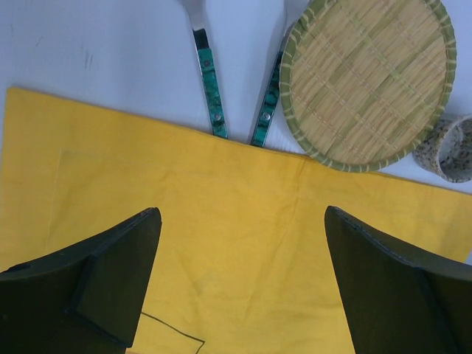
<question>In a mirror-image copy of this picture, where would the fork seen at (205,63) be relative to the cup seen at (450,151): left or right?</question>
<answer>right</answer>
<question>Starting a slow upward pan at the bottom of the picture, which would a viewer see before the other: the cup seen at (450,151) or the fork seen at (205,63)?</question>
<answer>the cup</answer>
<question>If the cup seen at (450,151) is towed to the left on screen, is it being pulled toward the fork seen at (205,63)?</question>
<answer>yes</answer>
<question>If the photo were read like a map with north at the top, which of the cup seen at (450,151) or the fork seen at (205,63) would be further north?</question>
<answer>the fork</answer>
